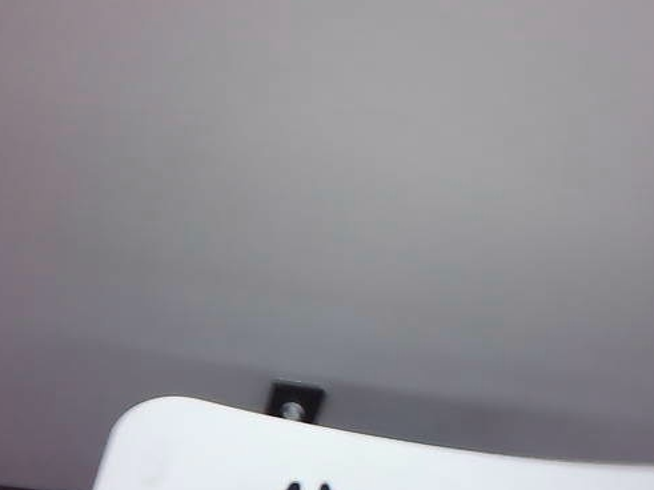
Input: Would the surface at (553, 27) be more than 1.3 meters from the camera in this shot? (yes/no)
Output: No
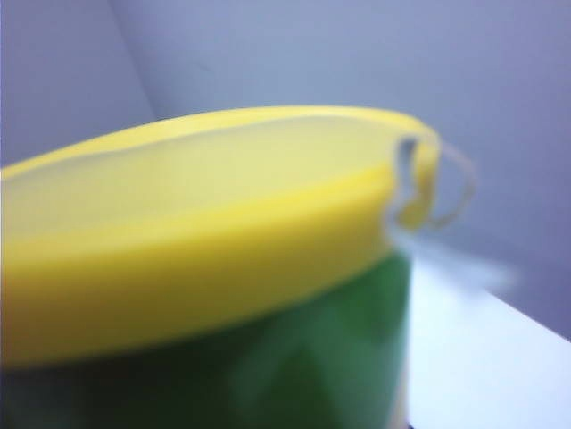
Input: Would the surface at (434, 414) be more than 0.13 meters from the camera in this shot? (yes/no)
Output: Yes
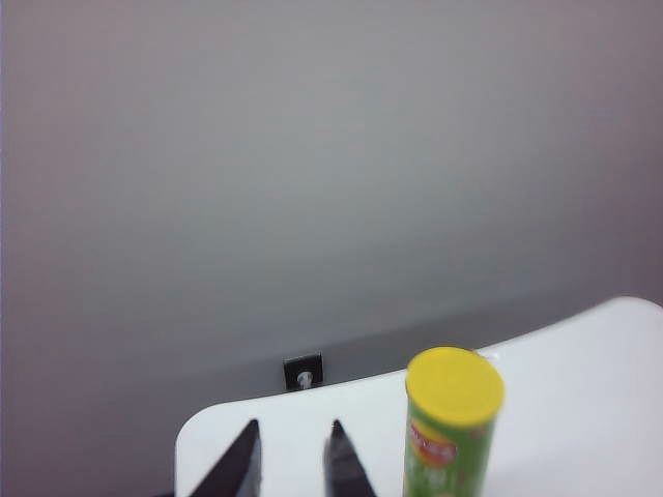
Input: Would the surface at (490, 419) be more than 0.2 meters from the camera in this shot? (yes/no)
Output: Yes
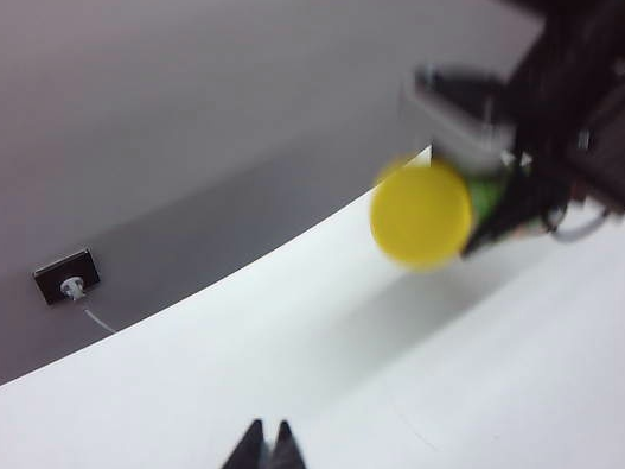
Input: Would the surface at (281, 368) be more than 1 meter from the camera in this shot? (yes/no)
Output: No
